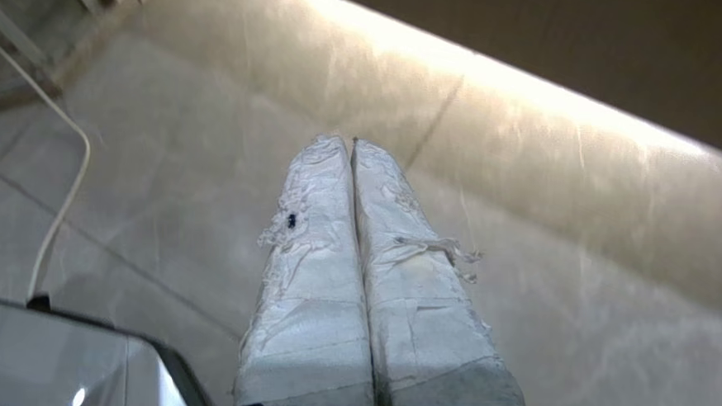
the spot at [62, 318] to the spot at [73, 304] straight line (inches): 11.1
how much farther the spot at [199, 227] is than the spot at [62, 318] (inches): 11.0
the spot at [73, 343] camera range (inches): 17.9
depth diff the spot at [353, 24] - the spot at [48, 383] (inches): 16.2
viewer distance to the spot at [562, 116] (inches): 30.9
